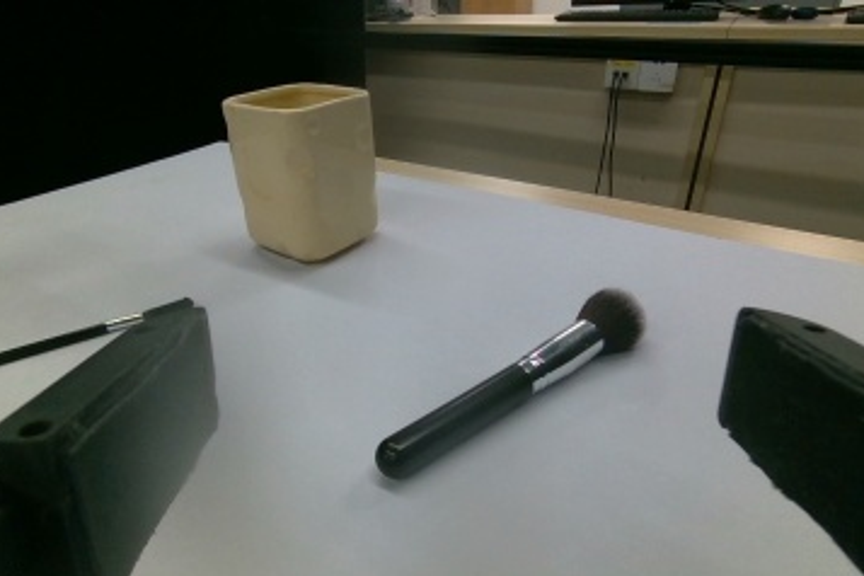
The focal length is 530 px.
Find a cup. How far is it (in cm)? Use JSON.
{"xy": [301, 139], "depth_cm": 32.8}
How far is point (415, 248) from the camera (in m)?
0.395
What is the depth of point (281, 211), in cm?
35.7
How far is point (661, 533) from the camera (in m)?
0.187
